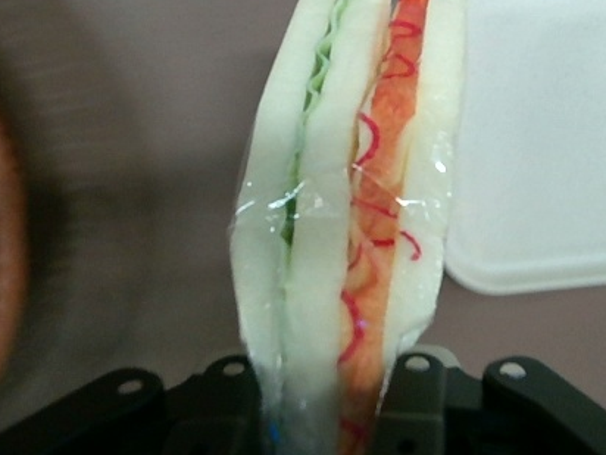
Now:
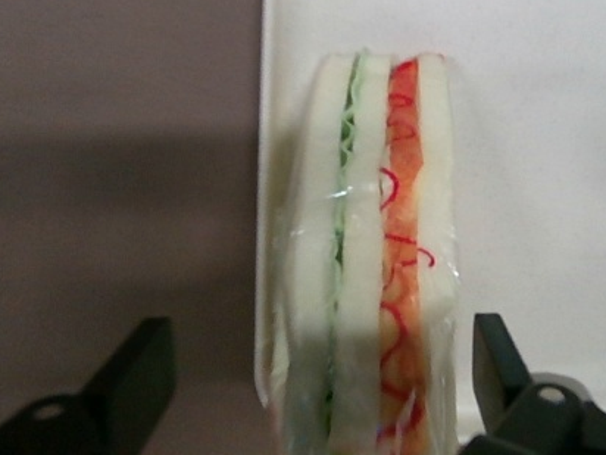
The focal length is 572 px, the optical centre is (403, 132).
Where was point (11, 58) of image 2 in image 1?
[213, 8]
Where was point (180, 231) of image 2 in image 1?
hidden
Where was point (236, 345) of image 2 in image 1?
hidden
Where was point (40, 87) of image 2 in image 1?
[237, 28]
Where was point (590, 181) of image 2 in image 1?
out of view
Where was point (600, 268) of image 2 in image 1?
out of view
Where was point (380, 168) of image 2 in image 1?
moved
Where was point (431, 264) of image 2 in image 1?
moved
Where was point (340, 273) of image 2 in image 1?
moved
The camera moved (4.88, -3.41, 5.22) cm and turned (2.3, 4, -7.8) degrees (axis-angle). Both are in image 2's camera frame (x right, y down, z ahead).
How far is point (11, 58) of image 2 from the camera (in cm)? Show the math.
Same point in image 1: (213, 8)
Lens distortion: small
With the camera's turn undone = (213, 8) rotated by (-2.3, -4, 7.8) degrees = (187, 1)
Disparity in x = 187 − 11 = 176 px
Pixels from centre = 187 − 403 = -216 px
Depth = (focal length × move right − pixels from centre × move ahead) / disparity = (572 × 4.88 − (-216) × 5.22) / 176 = (2791.36 − (-1127.52)) / 176 = 3918.88 / 176 = 22.3 cm
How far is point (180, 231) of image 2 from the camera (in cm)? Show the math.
Same point in image 1: hidden, so can't triangulate
Depth by eye ≈ 23.6 cm
